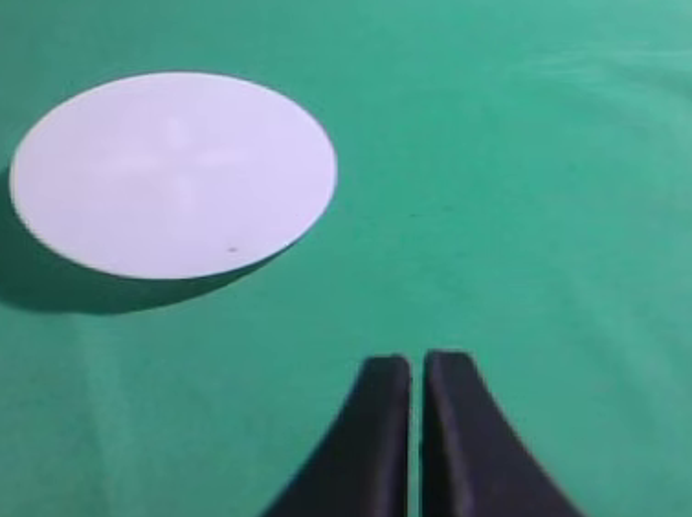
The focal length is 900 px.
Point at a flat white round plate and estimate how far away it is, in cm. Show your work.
Position in the image: (175, 173)
Edges: (10, 176), (336, 176)
Size in the image = 336 - 10 = 326 px
Physical size ≈ 11.9 cm
Distance = focal length × physical size / size in the image = 900 × 11.9 / 326 = 32.9 cm
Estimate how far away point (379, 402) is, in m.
0.100
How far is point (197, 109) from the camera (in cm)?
36.9
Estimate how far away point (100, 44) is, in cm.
42.9
